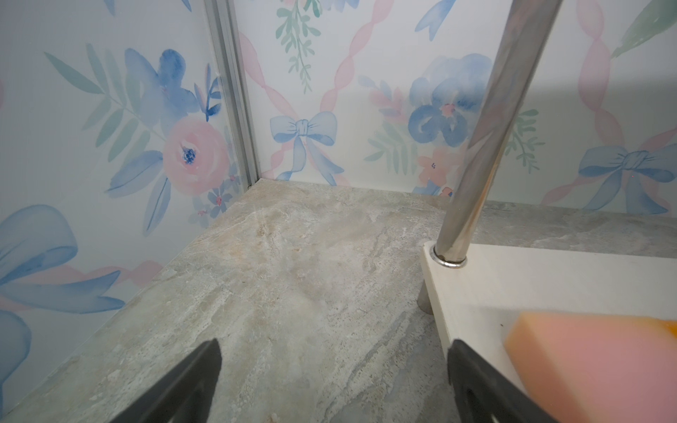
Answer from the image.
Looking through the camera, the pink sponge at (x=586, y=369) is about 10.6cm away.
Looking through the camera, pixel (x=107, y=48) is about 26.6cm away.
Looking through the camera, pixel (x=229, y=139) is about 47.0cm away.
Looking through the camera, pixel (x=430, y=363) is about 20.2cm away.
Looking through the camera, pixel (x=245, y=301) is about 25.8cm away.
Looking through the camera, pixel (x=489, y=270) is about 19.6cm away.
